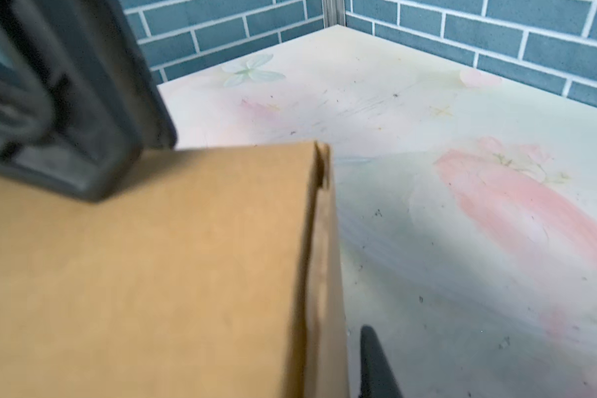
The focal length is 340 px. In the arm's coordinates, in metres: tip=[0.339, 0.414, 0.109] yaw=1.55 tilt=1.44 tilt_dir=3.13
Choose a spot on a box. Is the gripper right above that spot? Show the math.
Box: pixel (84, 279)
Going straight down, the gripper lands at: (332, 344)
Error right in the image ≈ -0.037 m
Error up in the image ≈ -0.015 m (measured in the arm's xy plane; from this camera angle, the point appears above the landing spot)
Image right, in the arm's axes = (cos(yaw), sin(yaw)) = (cos(1.55), sin(1.55)) = (0.021, 1.000)
Image up, in the arm's axes = (-sin(yaw), cos(yaw)) = (-1.000, 0.021)
Move = error right × image right + error up × image up = -0.037 × (0.021, 1.000) + (-0.015) × (-1.000, 0.021) = (0.014, -0.037) m
Target = tip + move = (0.339, 0.414) + (0.014, -0.037) = (0.353, 0.377) m
Length of the move = √(0.014² + (-0.037)²) = 0.040 m
Lined up (within 0.02 m)? 0.040 ≥ 0.02, so no
